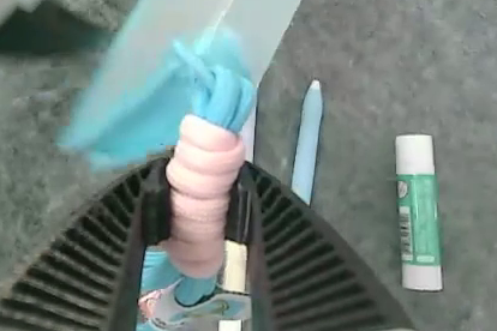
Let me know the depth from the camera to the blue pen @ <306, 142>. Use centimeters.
Its depth is about 29.6 centimeters.

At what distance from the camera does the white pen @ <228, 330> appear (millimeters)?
The depth is 265 millimeters.

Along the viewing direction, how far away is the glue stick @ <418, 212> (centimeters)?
I'd say 28.8 centimeters.

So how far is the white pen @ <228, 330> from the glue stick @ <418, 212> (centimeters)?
~11.5 centimeters

